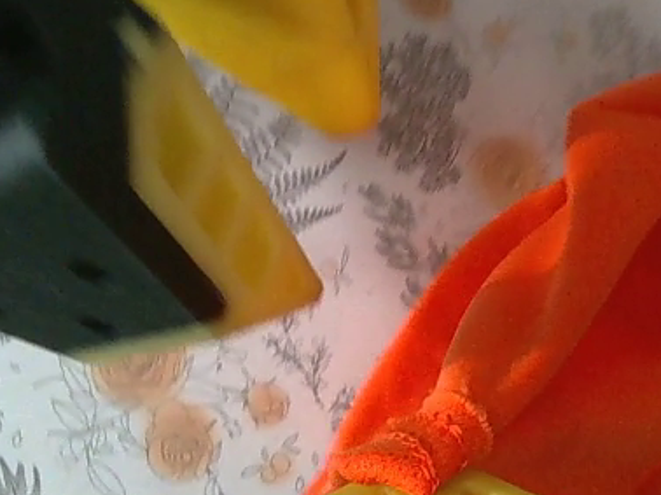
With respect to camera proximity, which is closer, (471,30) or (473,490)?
(473,490)

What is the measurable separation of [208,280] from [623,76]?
1.095 ft

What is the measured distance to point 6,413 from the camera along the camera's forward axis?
0.29m

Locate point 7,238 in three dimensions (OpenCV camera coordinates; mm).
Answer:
(-38, -1, 86)

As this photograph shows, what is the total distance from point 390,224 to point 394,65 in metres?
0.08

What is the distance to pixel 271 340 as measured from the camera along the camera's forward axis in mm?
308

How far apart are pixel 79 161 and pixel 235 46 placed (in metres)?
0.08

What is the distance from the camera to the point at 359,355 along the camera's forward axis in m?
0.31

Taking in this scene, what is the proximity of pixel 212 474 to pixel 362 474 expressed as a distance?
224mm

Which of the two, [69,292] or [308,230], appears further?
[308,230]

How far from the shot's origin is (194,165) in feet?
0.31

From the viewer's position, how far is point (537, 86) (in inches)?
13.88

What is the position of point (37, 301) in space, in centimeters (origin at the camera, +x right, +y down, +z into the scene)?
(-4.0, 0.7, 9.9)

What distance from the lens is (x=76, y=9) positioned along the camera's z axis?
0.08m

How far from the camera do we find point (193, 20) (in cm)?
14.7

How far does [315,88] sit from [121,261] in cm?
8.1

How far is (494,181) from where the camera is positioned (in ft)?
1.10

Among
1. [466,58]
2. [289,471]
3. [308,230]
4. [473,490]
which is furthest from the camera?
[466,58]

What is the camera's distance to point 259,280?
109 millimetres

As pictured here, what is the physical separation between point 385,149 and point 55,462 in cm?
19.7

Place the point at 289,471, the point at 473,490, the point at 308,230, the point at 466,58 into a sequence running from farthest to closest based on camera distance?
the point at 466,58 → the point at 308,230 → the point at 289,471 → the point at 473,490

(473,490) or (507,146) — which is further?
(507,146)

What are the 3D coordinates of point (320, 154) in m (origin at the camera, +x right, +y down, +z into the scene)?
(-0.004, -0.044, 0.331)
